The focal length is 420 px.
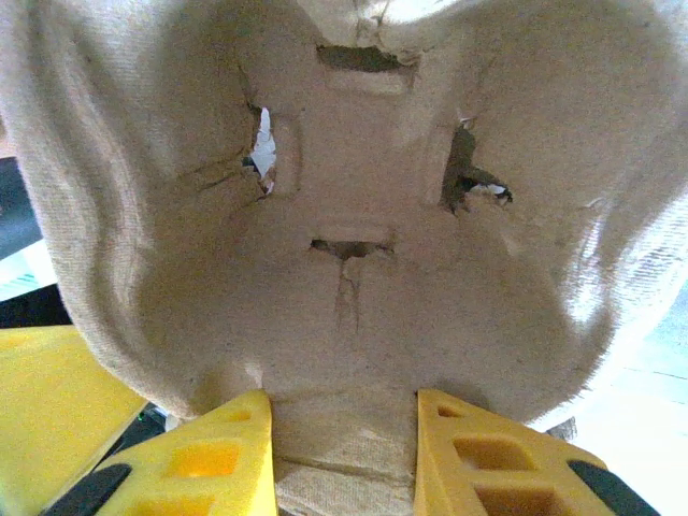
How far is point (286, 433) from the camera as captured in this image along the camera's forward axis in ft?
0.269

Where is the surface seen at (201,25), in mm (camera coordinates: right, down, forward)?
(-25, -43, 77)

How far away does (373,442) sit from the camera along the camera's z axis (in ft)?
0.261

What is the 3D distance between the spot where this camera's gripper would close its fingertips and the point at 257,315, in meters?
0.031

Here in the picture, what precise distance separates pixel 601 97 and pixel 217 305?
85mm

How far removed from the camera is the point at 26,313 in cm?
15.0

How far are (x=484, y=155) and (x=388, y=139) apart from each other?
2.4 centimetres

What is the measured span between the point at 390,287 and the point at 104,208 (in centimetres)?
6.4

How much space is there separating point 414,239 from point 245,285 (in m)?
0.044

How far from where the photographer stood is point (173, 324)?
8.9 centimetres

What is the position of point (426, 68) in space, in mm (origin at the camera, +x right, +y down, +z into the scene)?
(19, -41, 91)

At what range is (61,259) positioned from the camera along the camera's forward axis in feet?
0.233

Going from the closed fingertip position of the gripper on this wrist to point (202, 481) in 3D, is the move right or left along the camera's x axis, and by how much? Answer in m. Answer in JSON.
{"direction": "left", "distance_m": 0.021}

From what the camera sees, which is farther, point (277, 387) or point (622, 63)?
point (277, 387)

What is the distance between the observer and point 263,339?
0.308 ft

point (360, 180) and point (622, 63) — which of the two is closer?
point (622, 63)

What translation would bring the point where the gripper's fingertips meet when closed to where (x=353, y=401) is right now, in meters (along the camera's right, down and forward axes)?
(0.001, -0.007, -0.010)

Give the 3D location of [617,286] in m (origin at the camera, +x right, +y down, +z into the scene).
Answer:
(0.047, 0.005, 0.071)

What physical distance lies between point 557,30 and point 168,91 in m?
0.068

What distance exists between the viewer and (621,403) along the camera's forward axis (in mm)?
167

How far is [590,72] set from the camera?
0.067 meters

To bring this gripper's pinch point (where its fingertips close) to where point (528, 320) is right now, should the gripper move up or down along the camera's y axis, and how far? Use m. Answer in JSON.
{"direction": "up", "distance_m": 0.022}

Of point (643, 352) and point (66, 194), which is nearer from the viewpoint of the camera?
point (66, 194)

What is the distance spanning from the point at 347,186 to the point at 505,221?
39 mm

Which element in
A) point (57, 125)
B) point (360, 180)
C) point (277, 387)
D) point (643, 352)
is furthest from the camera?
point (643, 352)

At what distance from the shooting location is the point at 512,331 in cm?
8.9

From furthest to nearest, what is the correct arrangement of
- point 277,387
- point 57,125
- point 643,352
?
point 643,352 → point 277,387 → point 57,125
